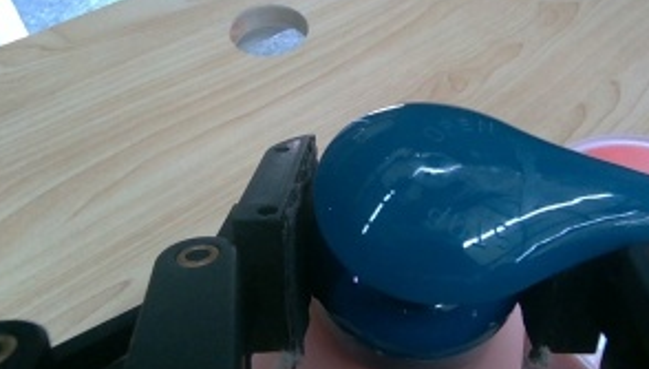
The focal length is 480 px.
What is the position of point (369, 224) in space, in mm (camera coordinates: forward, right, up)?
(74, 7, -6)

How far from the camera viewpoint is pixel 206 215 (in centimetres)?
23.6

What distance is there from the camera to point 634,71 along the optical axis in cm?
28.0

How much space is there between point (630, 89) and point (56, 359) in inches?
12.26

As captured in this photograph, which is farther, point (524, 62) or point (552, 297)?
point (524, 62)

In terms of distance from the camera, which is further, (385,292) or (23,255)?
(23,255)

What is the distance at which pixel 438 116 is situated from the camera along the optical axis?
8.3 cm

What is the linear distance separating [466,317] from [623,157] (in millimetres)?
118

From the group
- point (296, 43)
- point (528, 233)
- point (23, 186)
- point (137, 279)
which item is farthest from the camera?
point (296, 43)

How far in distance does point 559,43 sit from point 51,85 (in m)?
0.311

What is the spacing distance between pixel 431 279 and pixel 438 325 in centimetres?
1.4

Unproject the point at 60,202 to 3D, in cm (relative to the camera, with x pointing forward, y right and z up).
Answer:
(24.2, -12.7, -0.8)

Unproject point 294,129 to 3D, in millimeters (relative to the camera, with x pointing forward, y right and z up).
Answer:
(262, -15, 30)

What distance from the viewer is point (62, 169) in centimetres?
25.3

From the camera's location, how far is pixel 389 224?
73mm

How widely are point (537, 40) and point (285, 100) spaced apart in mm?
168

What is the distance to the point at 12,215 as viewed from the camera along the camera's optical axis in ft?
0.784

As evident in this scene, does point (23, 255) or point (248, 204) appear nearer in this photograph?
point (248, 204)

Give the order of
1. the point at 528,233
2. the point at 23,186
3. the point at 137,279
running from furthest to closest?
the point at 23,186 > the point at 137,279 > the point at 528,233

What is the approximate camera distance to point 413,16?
31.1cm

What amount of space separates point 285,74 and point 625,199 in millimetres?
234

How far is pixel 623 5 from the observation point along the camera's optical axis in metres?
0.314

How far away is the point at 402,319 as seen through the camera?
0.081 metres
